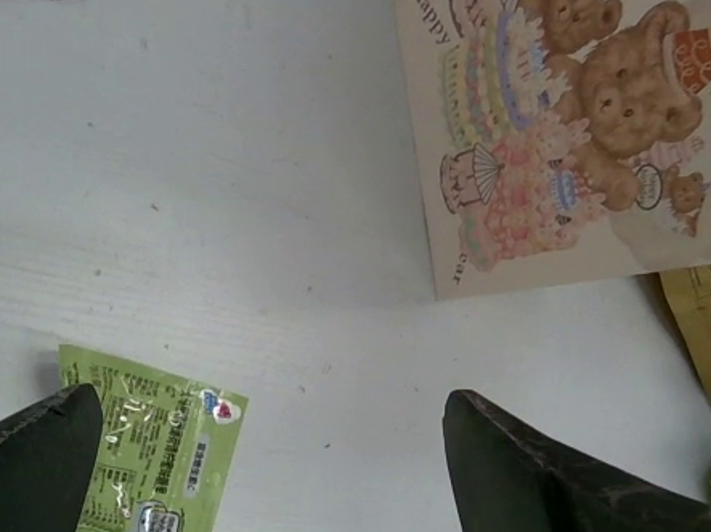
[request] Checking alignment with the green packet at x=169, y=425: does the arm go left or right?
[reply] left
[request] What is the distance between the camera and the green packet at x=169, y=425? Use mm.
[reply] 293
